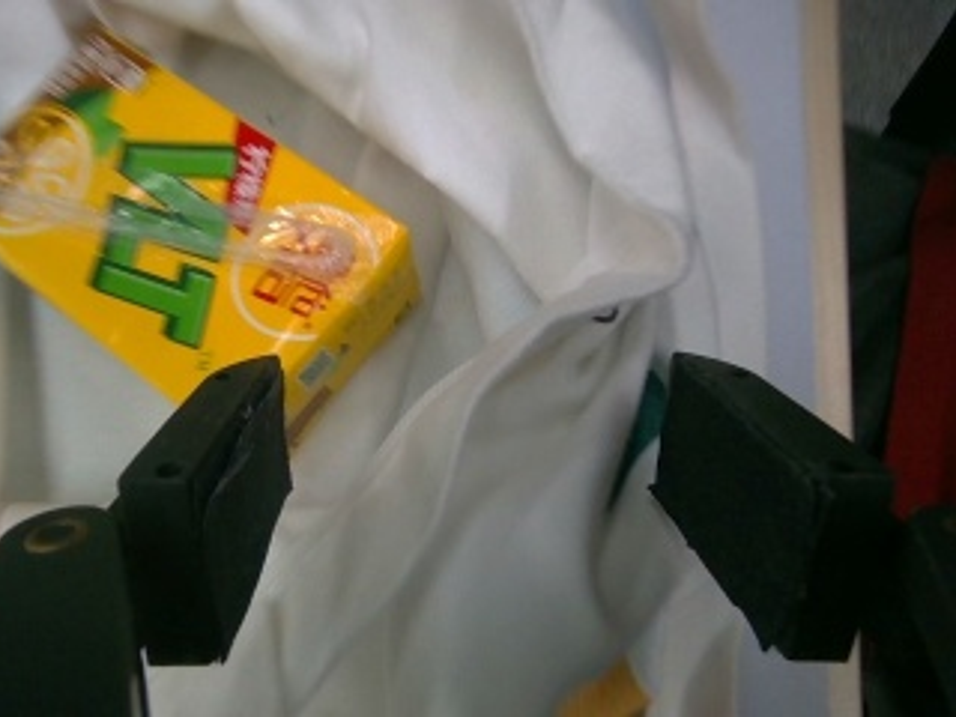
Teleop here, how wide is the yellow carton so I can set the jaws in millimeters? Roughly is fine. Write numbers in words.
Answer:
Sixty-four millimetres
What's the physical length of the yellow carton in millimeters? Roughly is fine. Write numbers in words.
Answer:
One hundred seven millimetres
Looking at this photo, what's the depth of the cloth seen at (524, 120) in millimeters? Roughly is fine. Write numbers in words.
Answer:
One hundred seventy-seven millimetres
